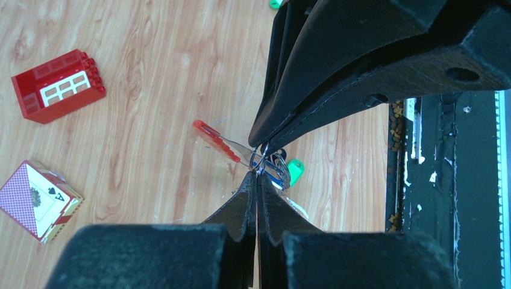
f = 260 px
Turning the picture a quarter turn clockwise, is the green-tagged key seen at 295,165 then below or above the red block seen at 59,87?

below

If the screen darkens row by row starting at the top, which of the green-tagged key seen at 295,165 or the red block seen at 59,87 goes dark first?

the red block

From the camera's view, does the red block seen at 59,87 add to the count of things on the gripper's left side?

yes

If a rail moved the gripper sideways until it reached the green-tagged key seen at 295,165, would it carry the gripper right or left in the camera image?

right

